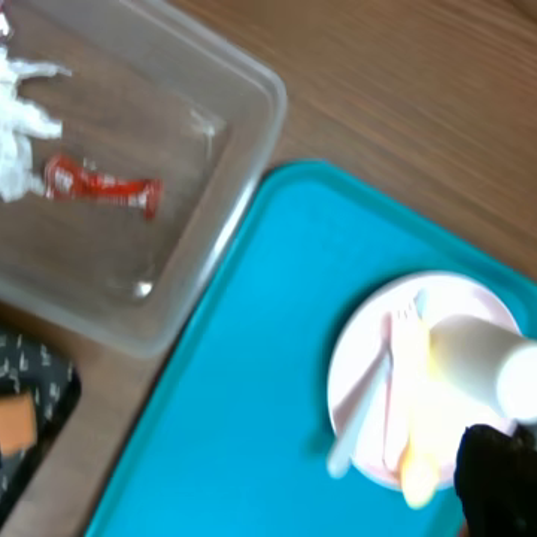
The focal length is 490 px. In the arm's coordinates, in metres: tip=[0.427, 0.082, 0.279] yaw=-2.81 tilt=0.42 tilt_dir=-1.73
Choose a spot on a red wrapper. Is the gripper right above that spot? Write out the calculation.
Red wrapper: at (72, 184)
Spot straight below the gripper: (150, 280)
Offset right in the image ≈ -0.055 m
Offset up in the image ≈ 0.071 m
Image right, in the arm's axes = (cos(yaw), sin(yaw)) = (cos(-2.81), sin(-2.81)) = (-0.946, -0.326)
Image up, in the arm's axes = (-sin(yaw), cos(yaw)) = (0.326, -0.946)
Move = offset right * image right + offset up * image up = -0.055 * (-0.946, -0.326) + 0.071 * (0.326, -0.946) = (0.075, -0.049) m
Target = tip + move = (0.427, 0.082) + (0.075, -0.049) = (0.502, 0.033) m
Length of the move = sqrt(0.075^2 + (-0.049)^2) = 0.090 m
Lined up (within 0.02 m)? 0.090 >= 0.02, so no
